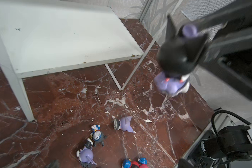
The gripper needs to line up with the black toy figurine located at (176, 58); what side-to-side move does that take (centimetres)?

right: 4.8 centimetres

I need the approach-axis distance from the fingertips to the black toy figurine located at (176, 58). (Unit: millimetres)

about 40 millimetres

